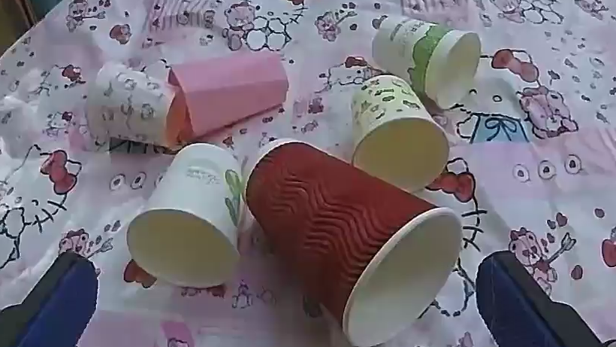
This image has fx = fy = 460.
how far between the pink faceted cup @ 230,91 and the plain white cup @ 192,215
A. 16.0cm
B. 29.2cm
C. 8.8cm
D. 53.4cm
A. 16.0cm
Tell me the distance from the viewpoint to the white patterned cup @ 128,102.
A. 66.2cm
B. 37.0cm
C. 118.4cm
B. 37.0cm
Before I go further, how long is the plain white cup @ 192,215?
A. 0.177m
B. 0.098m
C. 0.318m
B. 0.098m
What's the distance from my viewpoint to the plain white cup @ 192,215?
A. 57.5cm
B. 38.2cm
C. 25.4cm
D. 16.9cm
C. 25.4cm
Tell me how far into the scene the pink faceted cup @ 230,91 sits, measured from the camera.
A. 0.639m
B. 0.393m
B. 0.393m
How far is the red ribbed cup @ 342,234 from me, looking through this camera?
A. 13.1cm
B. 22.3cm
B. 22.3cm
